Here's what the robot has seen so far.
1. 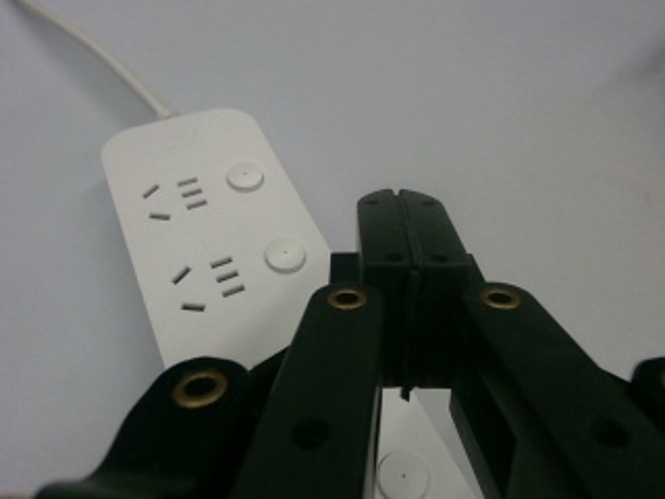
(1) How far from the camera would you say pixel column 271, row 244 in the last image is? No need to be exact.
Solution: 17cm
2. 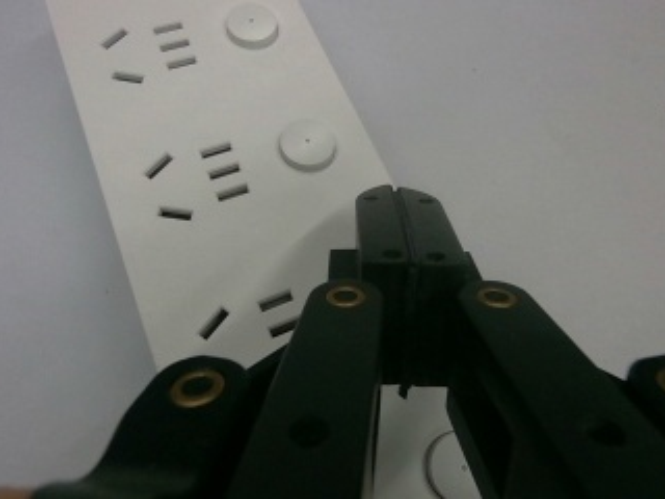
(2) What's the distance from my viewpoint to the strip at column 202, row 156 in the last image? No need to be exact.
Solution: 12cm
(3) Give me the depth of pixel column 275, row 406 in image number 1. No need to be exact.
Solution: 6cm
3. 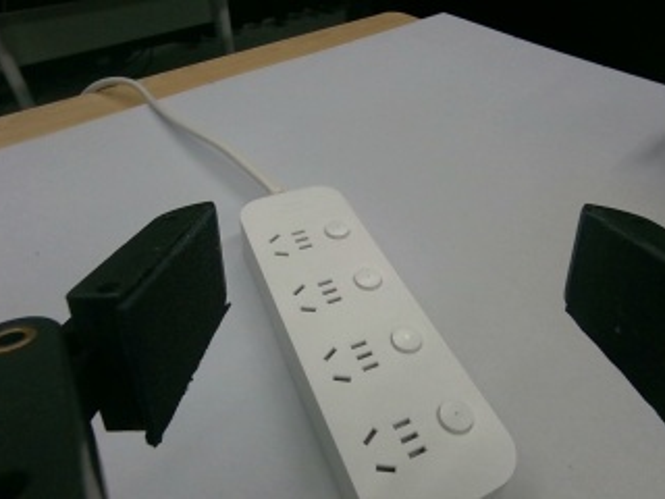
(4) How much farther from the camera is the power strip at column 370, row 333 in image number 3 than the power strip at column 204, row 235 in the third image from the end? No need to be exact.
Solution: 4cm
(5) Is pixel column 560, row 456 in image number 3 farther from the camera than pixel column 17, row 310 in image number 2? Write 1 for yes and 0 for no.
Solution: 1
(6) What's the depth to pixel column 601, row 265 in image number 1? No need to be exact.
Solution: 22cm
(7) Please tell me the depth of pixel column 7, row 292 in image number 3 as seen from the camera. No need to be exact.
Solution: 28cm
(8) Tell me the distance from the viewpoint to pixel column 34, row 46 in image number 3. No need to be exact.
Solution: 148cm
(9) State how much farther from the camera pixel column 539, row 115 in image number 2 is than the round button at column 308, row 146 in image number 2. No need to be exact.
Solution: 5cm
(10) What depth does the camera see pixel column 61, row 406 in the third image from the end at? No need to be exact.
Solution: 17cm
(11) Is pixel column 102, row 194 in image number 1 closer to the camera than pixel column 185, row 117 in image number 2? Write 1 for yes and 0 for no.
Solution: 0
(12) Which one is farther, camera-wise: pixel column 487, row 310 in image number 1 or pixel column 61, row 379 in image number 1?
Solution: pixel column 61, row 379 in image number 1
